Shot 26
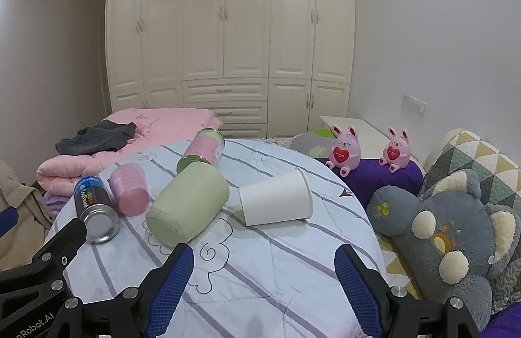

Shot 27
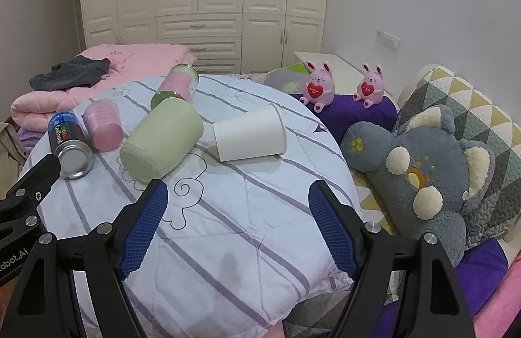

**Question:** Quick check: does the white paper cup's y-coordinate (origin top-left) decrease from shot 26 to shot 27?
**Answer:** yes

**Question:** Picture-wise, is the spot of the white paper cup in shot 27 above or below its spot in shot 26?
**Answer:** above

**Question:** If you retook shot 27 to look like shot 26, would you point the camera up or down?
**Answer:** up

